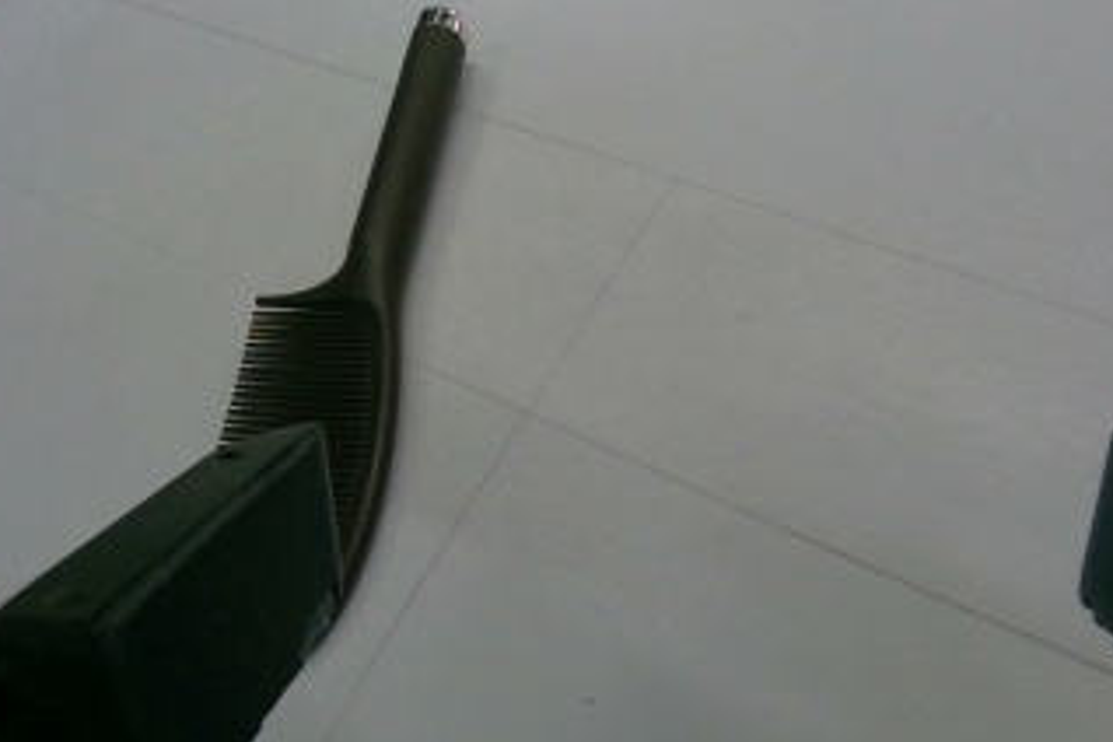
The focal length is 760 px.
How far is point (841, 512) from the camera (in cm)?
19.3
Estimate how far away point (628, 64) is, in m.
0.27
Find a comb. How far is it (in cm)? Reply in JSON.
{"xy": [320, 365], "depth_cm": 21.7}
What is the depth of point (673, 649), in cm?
18.1
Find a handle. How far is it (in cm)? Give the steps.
Position in the image: (386, 229)
Edges: (380, 146), (434, 161)
Size in the image = sqrt((434 - 380)^2 + (161 - 146)^2) = 56 px
Actual size: about 1.7 cm
Depth = focal length * actual size / size in the image = 760 * 1.7 / 56 = 23.1 cm
